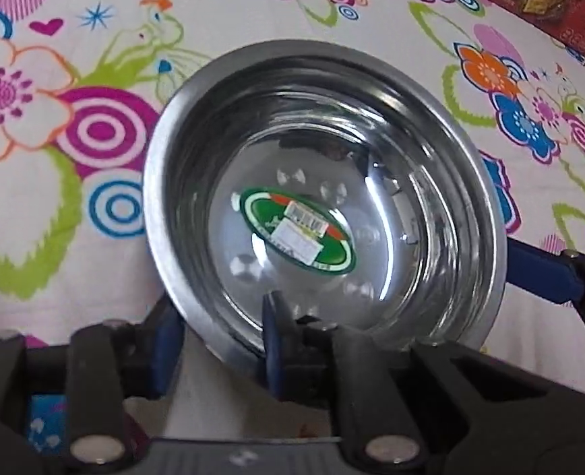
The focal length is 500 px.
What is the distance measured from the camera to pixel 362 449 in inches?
2.59

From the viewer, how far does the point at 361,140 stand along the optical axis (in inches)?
7.89

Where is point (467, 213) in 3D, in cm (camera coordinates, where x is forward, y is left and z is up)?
(19.4, -7.0, 0.9)

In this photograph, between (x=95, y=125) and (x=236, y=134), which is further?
(x=95, y=125)

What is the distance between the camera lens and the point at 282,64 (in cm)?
18.0

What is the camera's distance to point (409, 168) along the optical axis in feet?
0.660

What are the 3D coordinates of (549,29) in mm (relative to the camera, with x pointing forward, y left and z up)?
(514, -318, 240)

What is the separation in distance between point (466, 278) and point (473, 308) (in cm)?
1.3

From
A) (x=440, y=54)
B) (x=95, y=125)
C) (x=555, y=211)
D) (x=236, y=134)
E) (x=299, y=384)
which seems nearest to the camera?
(x=299, y=384)

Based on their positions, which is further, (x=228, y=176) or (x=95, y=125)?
(x=95, y=125)

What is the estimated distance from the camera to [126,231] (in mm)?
191

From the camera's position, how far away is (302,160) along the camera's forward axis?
19.4 centimetres

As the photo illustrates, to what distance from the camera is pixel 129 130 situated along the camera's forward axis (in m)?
0.213

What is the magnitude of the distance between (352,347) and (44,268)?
126 millimetres

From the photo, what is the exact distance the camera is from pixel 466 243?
0.191m

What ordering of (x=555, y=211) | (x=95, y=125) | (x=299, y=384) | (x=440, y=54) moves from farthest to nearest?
(x=440, y=54) > (x=555, y=211) > (x=95, y=125) > (x=299, y=384)

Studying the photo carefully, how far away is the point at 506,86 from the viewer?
39.4 cm

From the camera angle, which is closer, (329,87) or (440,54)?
(329,87)

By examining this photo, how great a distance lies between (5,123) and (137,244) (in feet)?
0.261

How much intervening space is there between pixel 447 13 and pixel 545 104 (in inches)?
4.90

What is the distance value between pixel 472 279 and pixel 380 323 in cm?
3.9

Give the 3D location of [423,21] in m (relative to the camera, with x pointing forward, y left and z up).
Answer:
(0.382, -0.113, 0.177)

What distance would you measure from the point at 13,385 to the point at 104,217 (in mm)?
122
